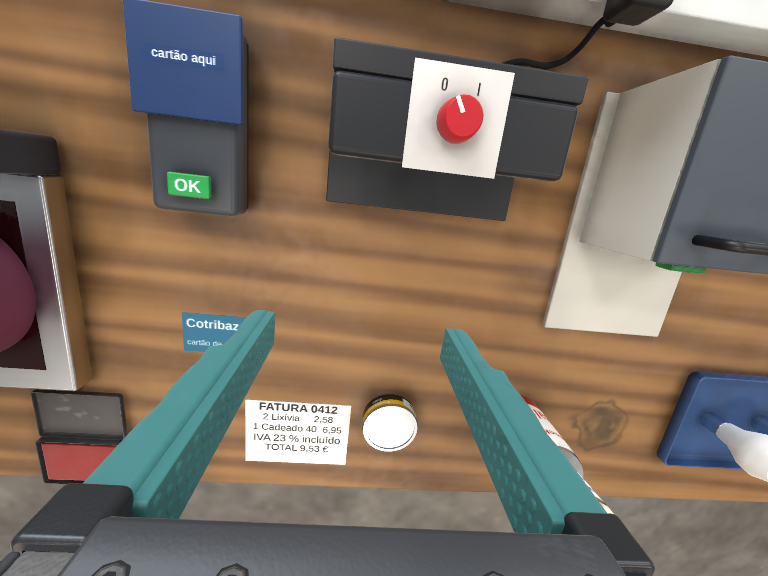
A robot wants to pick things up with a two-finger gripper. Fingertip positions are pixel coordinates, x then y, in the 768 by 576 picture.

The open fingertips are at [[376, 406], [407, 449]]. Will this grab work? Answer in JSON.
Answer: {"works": false, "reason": "finger_hits_object"}

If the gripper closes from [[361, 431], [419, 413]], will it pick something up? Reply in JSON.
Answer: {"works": true}

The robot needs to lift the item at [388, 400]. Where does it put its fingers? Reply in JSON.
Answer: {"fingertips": [[358, 421], [419, 413]]}

